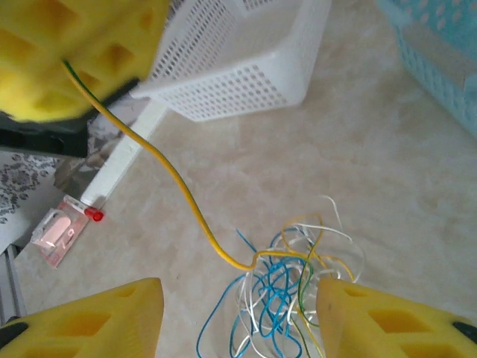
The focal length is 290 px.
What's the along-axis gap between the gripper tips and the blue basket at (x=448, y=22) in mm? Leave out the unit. 265
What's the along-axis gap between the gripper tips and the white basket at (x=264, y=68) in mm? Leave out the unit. 249
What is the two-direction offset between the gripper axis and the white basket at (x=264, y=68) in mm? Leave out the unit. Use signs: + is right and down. (+26, -47)
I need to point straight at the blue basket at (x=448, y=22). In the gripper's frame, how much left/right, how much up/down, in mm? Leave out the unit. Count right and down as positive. (+212, -90)
